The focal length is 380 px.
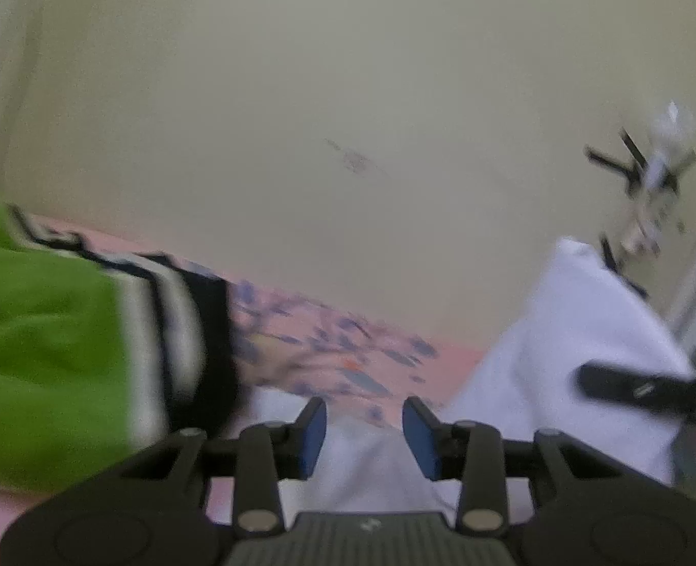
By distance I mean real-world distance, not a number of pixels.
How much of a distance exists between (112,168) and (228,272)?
0.744ft

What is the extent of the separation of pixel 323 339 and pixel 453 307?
8.58 inches

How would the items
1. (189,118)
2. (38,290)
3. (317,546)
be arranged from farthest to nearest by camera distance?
(189,118) > (38,290) > (317,546)

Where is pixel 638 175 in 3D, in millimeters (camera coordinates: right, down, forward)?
(483, -196, 490)

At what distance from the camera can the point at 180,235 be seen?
0.484 metres

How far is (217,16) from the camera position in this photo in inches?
14.94

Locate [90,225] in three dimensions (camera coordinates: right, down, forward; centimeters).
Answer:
(-37.0, -9.2, 45.5)

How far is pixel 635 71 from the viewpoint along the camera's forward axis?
431 millimetres

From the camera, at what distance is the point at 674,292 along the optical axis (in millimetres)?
620

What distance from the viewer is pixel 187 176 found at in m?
0.454

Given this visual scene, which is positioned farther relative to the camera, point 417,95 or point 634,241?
point 634,241

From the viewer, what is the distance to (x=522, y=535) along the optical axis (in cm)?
4.8

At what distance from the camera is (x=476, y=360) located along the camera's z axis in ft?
1.967

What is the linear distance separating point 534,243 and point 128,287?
54.5 cm

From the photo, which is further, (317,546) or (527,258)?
(527,258)

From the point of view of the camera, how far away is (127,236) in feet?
1.549

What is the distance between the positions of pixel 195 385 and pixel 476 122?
459 millimetres

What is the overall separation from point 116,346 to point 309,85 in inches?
14.58

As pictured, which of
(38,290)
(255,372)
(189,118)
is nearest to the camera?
(38,290)

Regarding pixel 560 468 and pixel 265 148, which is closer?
pixel 560 468

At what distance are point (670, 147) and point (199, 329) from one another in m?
0.658

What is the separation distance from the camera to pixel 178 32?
380 millimetres

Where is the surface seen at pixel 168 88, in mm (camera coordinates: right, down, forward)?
(-231, -254, 407)
